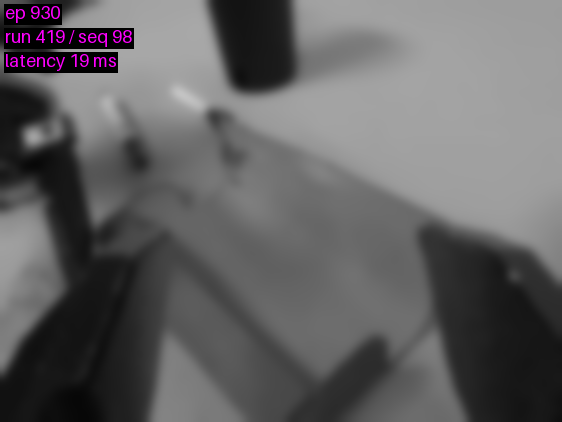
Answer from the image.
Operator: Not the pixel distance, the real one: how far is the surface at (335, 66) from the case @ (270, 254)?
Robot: 21.6 cm.
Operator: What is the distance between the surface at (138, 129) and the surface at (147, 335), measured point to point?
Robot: 30.5 cm.
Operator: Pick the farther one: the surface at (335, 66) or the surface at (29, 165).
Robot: The surface at (335, 66).
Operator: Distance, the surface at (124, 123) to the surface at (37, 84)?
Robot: 11.8 cm.
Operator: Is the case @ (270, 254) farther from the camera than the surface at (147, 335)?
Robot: Yes.
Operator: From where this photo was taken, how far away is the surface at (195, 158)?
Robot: 32.5 cm.
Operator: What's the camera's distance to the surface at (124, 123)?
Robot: 34.6 cm.
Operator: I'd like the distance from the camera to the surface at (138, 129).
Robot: 36.4 cm.
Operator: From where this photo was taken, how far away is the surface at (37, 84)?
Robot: 22.8 cm.
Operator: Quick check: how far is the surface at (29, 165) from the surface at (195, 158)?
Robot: 11.8 cm.
